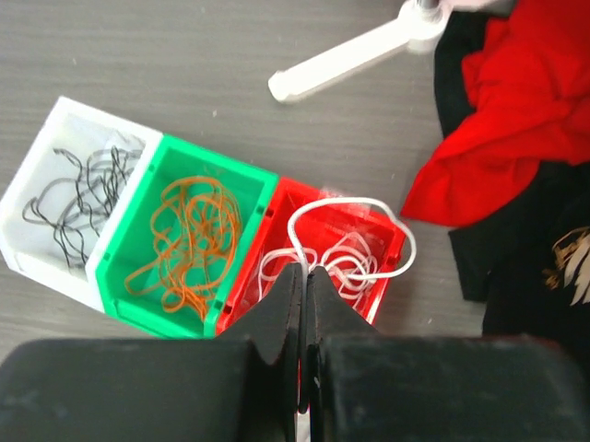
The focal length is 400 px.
Prompt: Hey, which is nearer the camera, the spot at (90, 59) or the spot at (400, 277)?
[A] the spot at (400, 277) [B] the spot at (90, 59)
Response: [A] the spot at (400, 277)

Prompt: Find the distance between the spot at (370, 250) and the spot at (90, 59).
[A] 896 mm [B] 1309 mm [C] 613 mm [D] 420 mm
Response: [D] 420 mm

Prompt: Depth to the spot at (312, 320), please.
[A] 91 mm [B] 139 mm
Response: [A] 91 mm

Prompt: Give me the depth of the spot at (43, 119).
[A] 976 mm [B] 496 mm
Response: [B] 496 mm

Prompt: Camera-to-spot at (35, 268) range?
[A] 408 mm [B] 286 mm
Response: [A] 408 mm

Prompt: dist the spot at (312, 320) to the spot at (431, 187)?
[A] 186 mm [B] 336 mm
Response: [B] 336 mm

